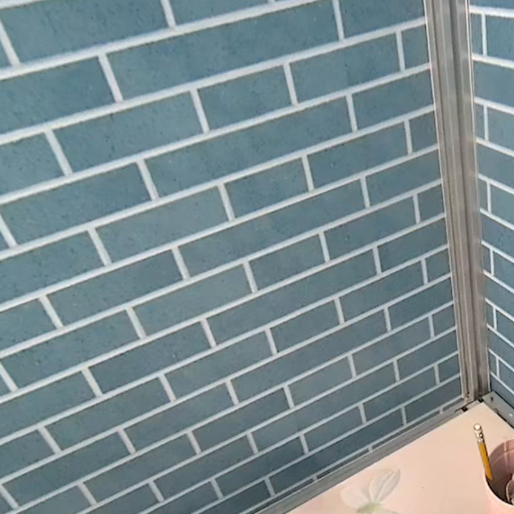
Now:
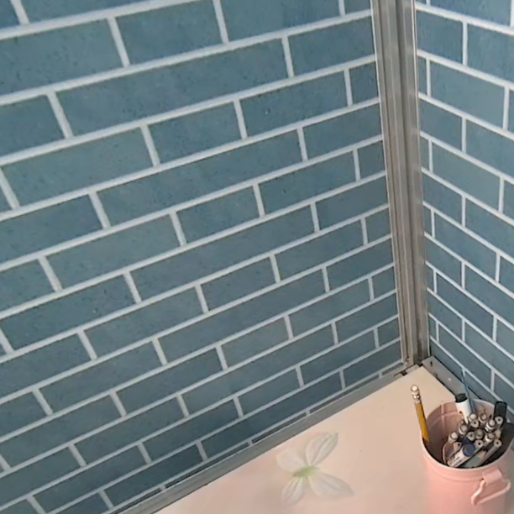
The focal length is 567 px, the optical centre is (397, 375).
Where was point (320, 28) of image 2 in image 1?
[381, 84]
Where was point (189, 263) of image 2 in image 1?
[260, 308]
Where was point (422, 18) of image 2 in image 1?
[478, 67]
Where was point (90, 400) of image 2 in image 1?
[168, 439]
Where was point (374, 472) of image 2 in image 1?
[437, 509]
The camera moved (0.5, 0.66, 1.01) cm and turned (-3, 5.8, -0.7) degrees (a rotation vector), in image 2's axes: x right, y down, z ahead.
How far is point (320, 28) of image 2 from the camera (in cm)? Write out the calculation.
Same point in image 1: (381, 84)
Lens distortion: small, but non-square pixels can throw off triangulation
Depth by eye ≈ 56.8 cm
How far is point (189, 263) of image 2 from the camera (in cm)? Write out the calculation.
Same point in image 1: (260, 308)
Lens distortion: small, but non-square pixels can throw off triangulation
Depth by eye ≈ 61.4 cm
